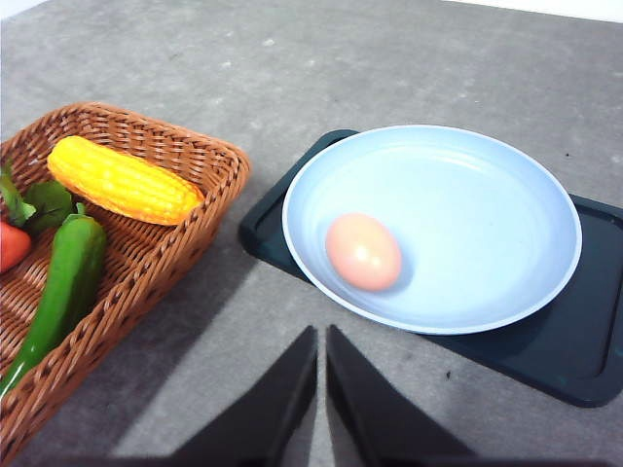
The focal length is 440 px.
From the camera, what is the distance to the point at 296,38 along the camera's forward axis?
0.558 metres

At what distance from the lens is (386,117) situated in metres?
0.435

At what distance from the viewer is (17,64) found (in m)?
0.552

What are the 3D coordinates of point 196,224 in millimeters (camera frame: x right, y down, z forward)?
(-75, -5, 265)

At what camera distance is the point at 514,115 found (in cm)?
42.4

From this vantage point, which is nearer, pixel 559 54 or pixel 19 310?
pixel 19 310

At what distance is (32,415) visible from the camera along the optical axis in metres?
0.201

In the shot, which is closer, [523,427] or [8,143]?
[523,427]

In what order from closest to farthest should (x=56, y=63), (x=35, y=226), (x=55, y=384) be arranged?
(x=55, y=384)
(x=35, y=226)
(x=56, y=63)

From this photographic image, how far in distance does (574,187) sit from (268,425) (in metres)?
0.360

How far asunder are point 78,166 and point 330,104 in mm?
244

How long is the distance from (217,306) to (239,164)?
0.098 meters

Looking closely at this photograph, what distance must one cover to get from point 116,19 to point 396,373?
0.631 metres

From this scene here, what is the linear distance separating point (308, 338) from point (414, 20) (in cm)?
56.5

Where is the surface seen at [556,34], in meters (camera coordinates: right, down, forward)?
(0.282, -0.236, 0.527)

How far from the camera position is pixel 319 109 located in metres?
0.450

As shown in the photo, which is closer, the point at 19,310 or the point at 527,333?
the point at 527,333

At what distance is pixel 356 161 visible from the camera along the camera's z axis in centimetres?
36.2

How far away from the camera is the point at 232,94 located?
1.565 ft

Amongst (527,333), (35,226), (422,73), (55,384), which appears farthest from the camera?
(422,73)

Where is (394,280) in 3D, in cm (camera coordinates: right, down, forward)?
(4.6, 3.0, 27.3)

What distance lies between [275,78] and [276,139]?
115 millimetres

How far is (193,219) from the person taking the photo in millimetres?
271
